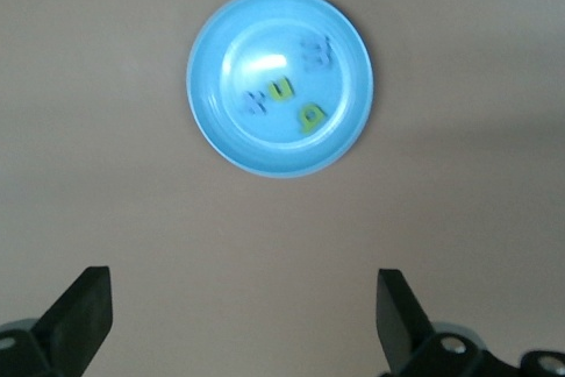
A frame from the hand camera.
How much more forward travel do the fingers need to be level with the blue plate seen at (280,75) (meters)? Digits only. 0.345
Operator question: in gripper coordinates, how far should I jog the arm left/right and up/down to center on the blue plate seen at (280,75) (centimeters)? right: 1.9 / up: 8.6
